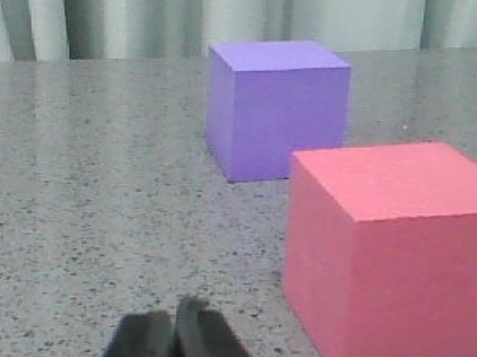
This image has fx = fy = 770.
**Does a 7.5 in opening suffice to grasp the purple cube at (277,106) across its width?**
Yes.

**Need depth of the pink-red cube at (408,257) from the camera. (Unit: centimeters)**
23.5 cm.

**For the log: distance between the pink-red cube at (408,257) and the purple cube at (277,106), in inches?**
6.6 in.

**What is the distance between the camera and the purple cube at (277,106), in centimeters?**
38.9 cm.

